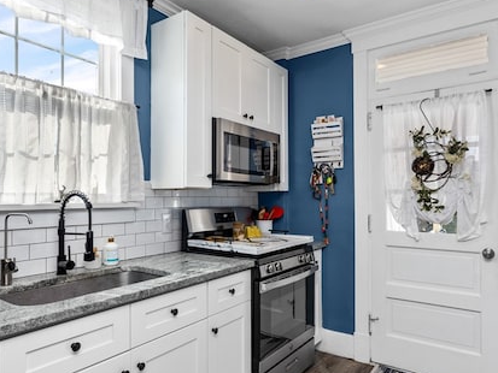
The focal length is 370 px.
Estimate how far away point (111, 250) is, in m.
2.042
